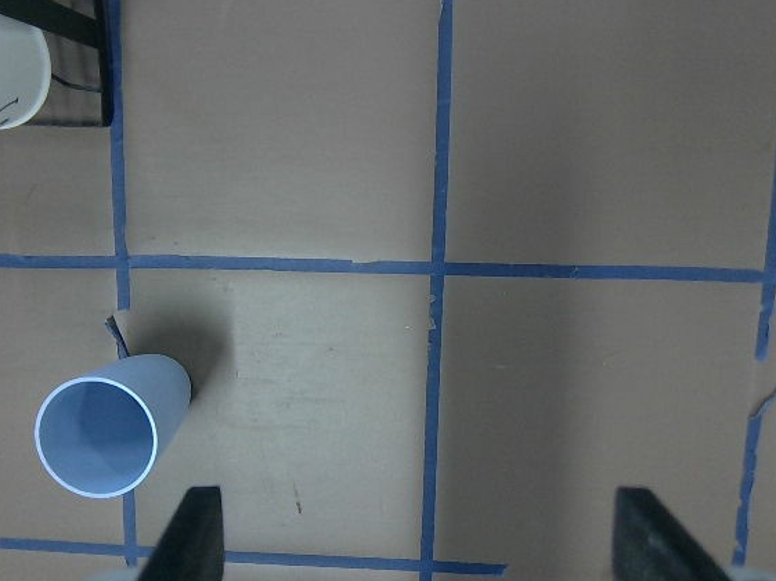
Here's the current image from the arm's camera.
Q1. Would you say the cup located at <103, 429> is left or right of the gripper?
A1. Pretty sure it's left.

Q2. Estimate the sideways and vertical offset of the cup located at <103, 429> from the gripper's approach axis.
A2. Go 20.3 centimetres left and 9.0 centimetres down.

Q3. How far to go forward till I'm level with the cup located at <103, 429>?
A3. 29.4 centimetres along the approach axis.

